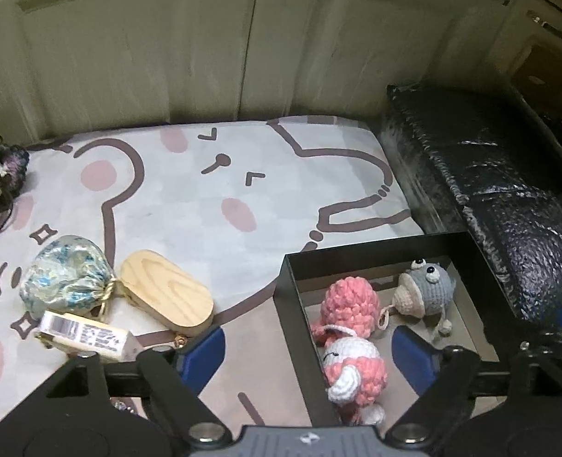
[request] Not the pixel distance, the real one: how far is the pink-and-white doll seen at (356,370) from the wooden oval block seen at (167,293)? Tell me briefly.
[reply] Roughly 16.3cm in a straight line.
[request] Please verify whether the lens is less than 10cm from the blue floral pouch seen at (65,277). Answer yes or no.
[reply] no
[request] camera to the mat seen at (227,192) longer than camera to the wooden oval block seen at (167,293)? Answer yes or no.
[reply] yes
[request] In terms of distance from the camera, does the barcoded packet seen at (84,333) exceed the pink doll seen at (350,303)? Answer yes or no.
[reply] no
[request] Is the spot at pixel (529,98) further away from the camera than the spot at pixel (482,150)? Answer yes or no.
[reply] yes
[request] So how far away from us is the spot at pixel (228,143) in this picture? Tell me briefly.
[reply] The camera is 40.8cm from the spot at pixel (228,143).
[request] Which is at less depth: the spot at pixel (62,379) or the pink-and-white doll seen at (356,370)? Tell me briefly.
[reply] the spot at pixel (62,379)
